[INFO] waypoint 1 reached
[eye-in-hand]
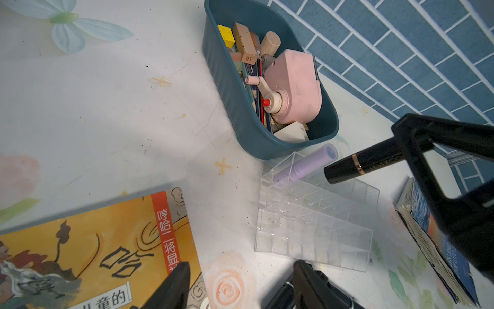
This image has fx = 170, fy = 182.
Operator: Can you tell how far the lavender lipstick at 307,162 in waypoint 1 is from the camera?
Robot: Approximately 172 mm
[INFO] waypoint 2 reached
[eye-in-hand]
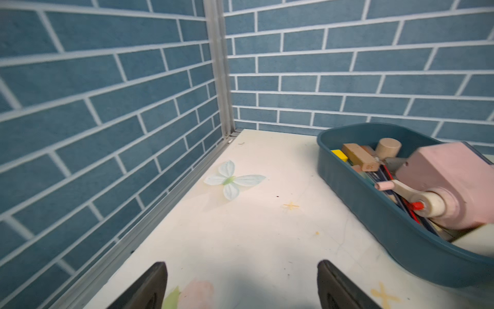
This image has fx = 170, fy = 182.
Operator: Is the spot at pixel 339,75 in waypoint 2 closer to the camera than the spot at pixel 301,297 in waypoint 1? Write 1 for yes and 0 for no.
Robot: 0
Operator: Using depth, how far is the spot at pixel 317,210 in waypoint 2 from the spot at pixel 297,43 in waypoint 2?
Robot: Approximately 328 mm
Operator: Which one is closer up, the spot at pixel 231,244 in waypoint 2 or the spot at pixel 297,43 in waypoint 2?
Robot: The spot at pixel 231,244 in waypoint 2
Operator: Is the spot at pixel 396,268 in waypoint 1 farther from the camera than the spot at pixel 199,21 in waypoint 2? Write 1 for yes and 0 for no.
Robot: 0
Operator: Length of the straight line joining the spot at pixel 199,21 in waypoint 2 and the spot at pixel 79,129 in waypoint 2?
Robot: Approximately 348 mm
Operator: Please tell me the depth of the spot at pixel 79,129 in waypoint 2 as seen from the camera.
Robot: Approximately 238 mm
